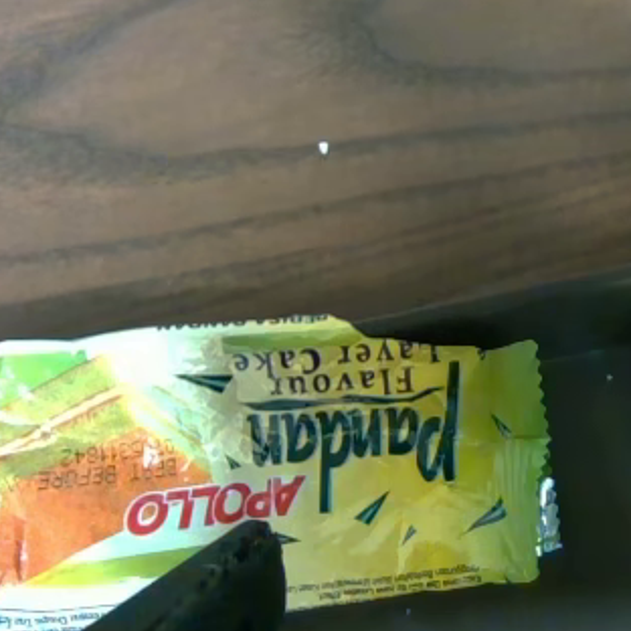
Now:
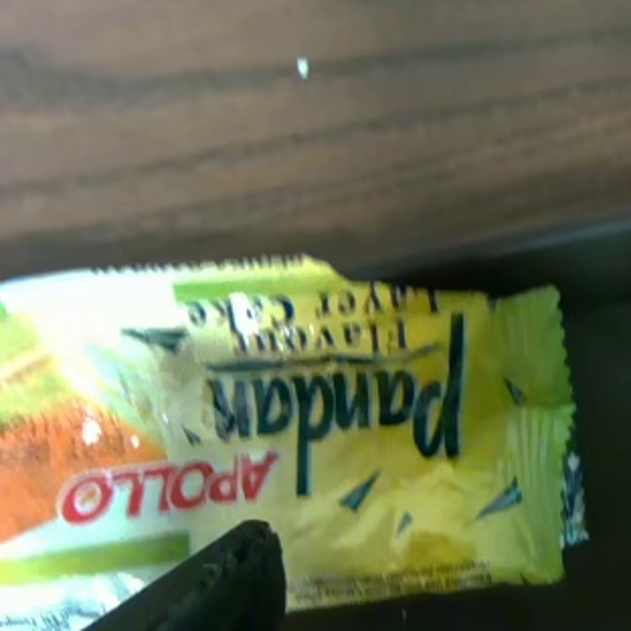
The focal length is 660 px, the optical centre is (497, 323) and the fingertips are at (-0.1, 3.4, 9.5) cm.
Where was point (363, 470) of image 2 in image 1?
[375, 490]
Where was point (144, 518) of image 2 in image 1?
[193, 530]
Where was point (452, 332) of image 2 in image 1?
[449, 377]
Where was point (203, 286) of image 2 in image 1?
[246, 339]
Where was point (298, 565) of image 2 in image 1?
[321, 569]
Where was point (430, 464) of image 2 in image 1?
[431, 485]
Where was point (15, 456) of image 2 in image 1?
[88, 478]
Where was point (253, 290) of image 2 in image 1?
[287, 342]
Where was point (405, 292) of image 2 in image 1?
[411, 345]
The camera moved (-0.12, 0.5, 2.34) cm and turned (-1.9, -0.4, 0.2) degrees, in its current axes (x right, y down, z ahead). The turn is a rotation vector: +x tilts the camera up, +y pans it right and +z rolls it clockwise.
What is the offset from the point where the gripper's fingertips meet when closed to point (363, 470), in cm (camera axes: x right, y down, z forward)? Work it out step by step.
Same point in image 1: (375, 490)
Lens distortion: small
With the camera's turn undone = (375, 490) rotated by (1.9, 0.4, -0.2) degrees = (381, 467)
Parallax in x = 381 − 363 = 18 px
Pixels from centre = 381 − 497 = -116 px
Depth = (focal length × move right − pixels from centre × move ahead) / parallax = (660 × (-0.12) − (-116) × 2.34) / 18 = (-79.2 − (-271.44)) / 18 = 192.24 / 18 = 10.7 cm
Right of the camera = (x − centre x) × depth / focal length = (363 − 497) × 10.7 / 660 = -2.2 cm
Down from the camera = (y − centre y) × depth / focal length = (470 − 323) × 10.7 / 660 = 2.4 cm
From the fingertips = (right, down, depth) − fingertips = (-2.2, 2.4, 10.7) − (-0.1, 3.4, 9.5) = (-2.1, -1.0, 1.2) cm
Is that point where the fingertips would close? maybe
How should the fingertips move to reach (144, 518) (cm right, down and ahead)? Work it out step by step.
Same point in image 1: (193, 530)
Lens distortion: small
With the camera's turn undone = (193, 530) rotated by (1.9, 0.4, -0.2) degrees = (202, 507)
Parallax in x = 202 − 144 = 58 px
Pixels from centre = 202 − 497 = -295 px
Depth = (focal length × move right − pixels from centre × move ahead) / parallax = (660 × (-0.12) − (-295) × 2.34) / 58 = (-79.2 − (-690.3)) / 58 = 611.1 / 58 = 10.5 cm
Right of the camera = (x − centre x) × depth / focal length = (144 − 497) × 10.5 / 660 = -5.6 cm
Down from the camera = (y − centre y) × depth / focal length = (518 − 323) × 10.5 / 660 = 3.1 cm
From the fingertips = (right, down, depth) − fingertips = (-5.6, 3.1, 10.5) − (-0.1, 3.4, 9.5) = (-5.5, -0.3, 1.0) cm
Is that point where the fingertips would close? no
